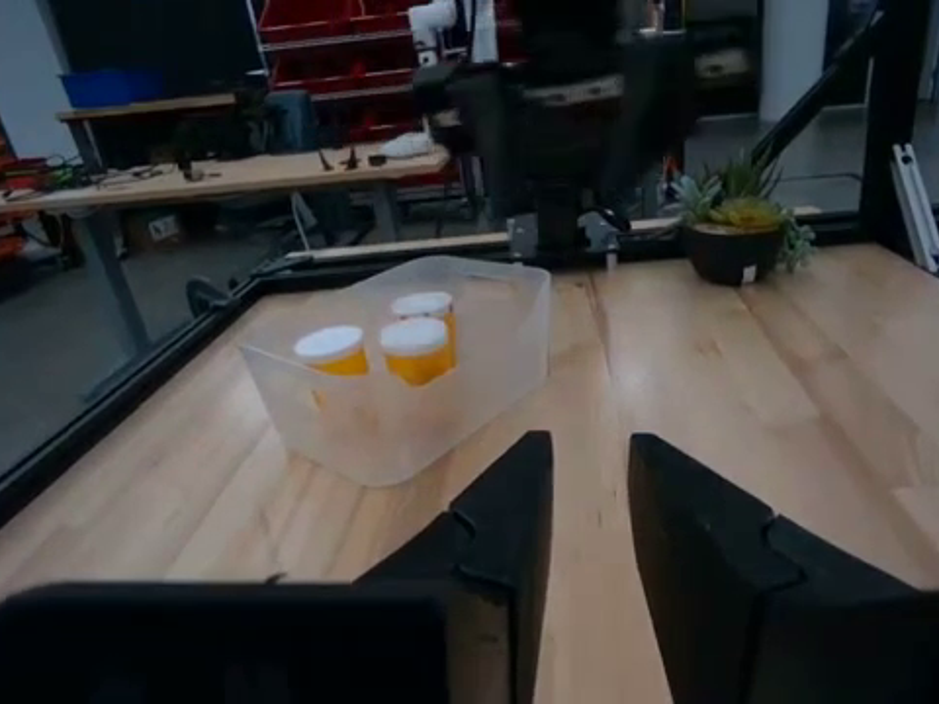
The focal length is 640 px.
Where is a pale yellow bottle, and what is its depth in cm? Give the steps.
Location: (413, 341)
Opposite edges: (386, 360), (448, 342)
Apparent size = √((448 - 386)² + (360 - 342)²) = 65 px
Physical size ≈ 4.2 cm
Distance = focal length · physical size / apparent size = 640 · 4.2 / 65 = 41.4 cm
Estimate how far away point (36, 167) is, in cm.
243.2
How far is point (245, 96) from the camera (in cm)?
297.3
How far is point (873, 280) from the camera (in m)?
0.638
